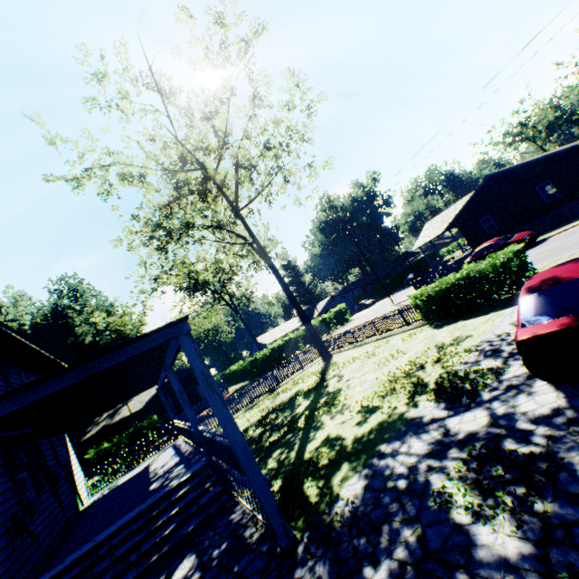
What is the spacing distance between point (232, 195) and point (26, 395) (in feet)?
66.3

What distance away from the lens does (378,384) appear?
10.5 m

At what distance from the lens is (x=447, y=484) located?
14.7 ft

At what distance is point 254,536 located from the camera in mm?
5910

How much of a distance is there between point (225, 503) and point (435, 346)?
349 inches

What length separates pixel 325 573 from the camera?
4.15 metres

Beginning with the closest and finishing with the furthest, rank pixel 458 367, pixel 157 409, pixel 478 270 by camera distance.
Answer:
pixel 458 367 → pixel 478 270 → pixel 157 409

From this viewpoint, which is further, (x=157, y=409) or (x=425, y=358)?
(x=157, y=409)

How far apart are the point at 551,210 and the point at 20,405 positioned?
33.8 metres

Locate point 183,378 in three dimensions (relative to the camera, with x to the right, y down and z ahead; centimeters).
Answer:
(-1517, 1272, 4131)

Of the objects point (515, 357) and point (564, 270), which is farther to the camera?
point (515, 357)

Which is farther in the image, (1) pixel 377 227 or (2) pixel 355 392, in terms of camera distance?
(1) pixel 377 227

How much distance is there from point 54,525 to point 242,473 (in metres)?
8.90

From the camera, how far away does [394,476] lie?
5.31 metres

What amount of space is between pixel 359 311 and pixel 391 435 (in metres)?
51.0

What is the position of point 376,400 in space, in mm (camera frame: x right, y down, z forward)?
(2787, 3538, 9242)

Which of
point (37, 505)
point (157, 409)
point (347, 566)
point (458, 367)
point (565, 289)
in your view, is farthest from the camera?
point (157, 409)

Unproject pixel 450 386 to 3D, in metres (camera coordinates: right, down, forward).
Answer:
(4.13, 2.49, 7.40)

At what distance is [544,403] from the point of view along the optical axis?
4.99 meters

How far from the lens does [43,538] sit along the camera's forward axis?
8.83 m

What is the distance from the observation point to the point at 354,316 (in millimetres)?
53688

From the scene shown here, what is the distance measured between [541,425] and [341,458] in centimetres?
412

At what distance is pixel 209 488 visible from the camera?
9039 mm
